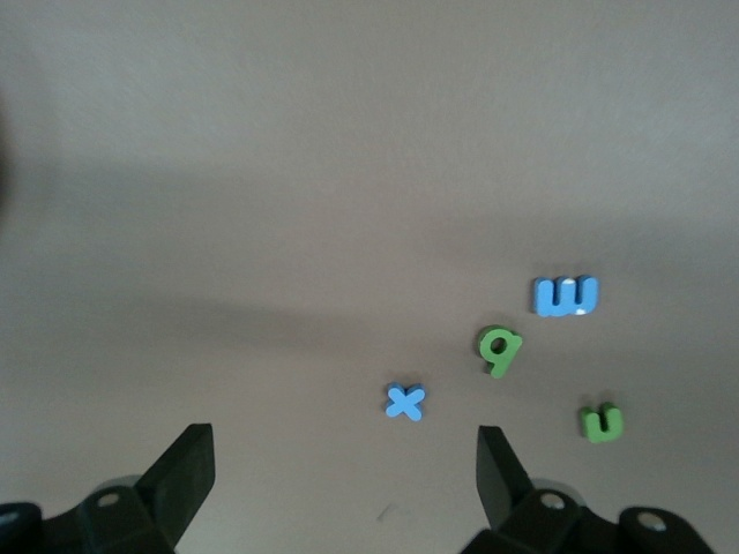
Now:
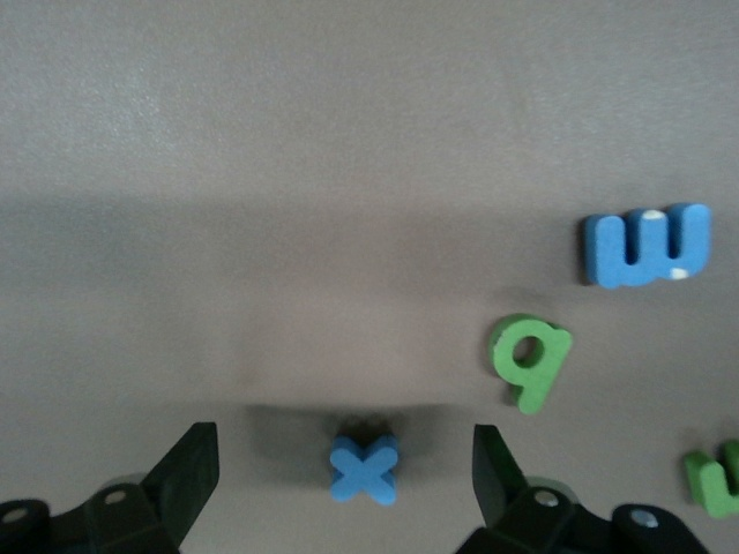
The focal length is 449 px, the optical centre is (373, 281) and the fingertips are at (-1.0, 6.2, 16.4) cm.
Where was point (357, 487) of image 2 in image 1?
[400, 410]
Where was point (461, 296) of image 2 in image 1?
[465, 312]
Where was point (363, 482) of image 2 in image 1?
[404, 407]
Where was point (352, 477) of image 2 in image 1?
[399, 404]
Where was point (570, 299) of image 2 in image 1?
[523, 319]
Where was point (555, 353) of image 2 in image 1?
[513, 347]
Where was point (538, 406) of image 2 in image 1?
[502, 375]
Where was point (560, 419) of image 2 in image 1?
[514, 383]
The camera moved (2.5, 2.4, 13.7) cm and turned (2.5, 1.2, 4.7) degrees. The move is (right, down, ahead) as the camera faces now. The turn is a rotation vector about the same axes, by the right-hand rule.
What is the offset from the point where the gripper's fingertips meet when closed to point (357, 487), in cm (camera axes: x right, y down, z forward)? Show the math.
Same point in image 1: (400, 410)
Lens distortion: small
Corrected for the turn = (400, 410) rotated by (-2.5, -1.2, -4.7) degrees = (402, 429)
Parallax in y = 429 - 487 = -58 px
Pixels from centre = 429 - 281 = 148 px
Depth = (focal length * move down - pixels from centre * move ahead) / parallax = (449 * 2.4 - 148 * 13.7) / (-58) = (1077.6 - 2027.6) / (-58) = -950 / (-58) = 16.4 cm
Right of the camera = (x - centre x) * depth / focal length = (357 - 373) * 16.4 / 449 = -0.6 cm
Down from the camera = (y - centre y) * depth / focal length = (487 - 281) * 16.4 / 449 = 7.5 cm
Offset = (right, down, depth) - fingertips = (-0.6, 7.5, 16.4) - (-1.0, 6.2, 16.4) = (0.4, 1.3, 0.0) cm
Between the fingers? maybe
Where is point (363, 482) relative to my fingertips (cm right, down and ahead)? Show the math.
Same point in image 1: (404, 407)
Lens distortion: small
Corrected for the turn = (404, 407) rotated by (-2.5, -1.2, -4.7) degrees = (406, 426)
Parallax in y = 426 - 482 = -56 px
Pixels from centre = 426 - 281 = 145 px
Depth = (focal length * move down - pixels from centre * move ahead) / parallax = (449 * 2.4 - 145 * 13.7) / (-56) = (1077.6 - 1986.5) / (-56) = -908.9 / (-56) = 16.2 cm
Right of the camera = (x - centre x) * depth / focal length = (363 - 373) * 16.2 / 449 = -0.4 cm
Down from the camera = (y - centre y) * depth / focal length = (482 - 281) * 16.2 / 449 = 7.3 cm
Offset = (right, down, depth) - fingertips = (-0.4, 7.3, 16.2) - (-1.0, 6.2, 16.4) = (0.6, 1.1, -0.2) cm
Between the fingers? maybe
